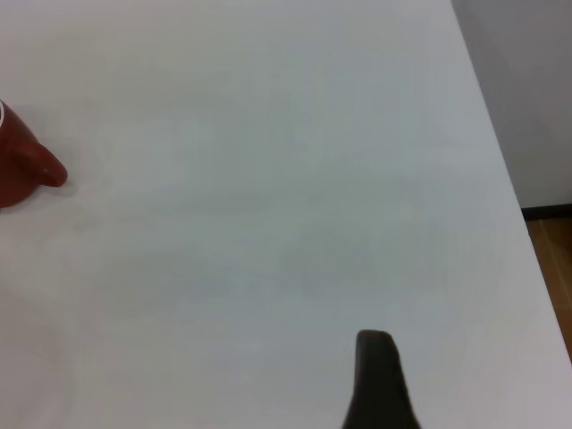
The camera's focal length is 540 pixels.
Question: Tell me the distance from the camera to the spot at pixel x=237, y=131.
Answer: ~22.9 inches

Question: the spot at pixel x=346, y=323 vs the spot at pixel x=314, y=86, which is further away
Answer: the spot at pixel x=314, y=86

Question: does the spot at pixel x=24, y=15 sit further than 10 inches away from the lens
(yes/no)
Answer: yes

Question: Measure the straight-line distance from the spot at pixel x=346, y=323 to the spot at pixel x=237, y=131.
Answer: ~9.3 inches

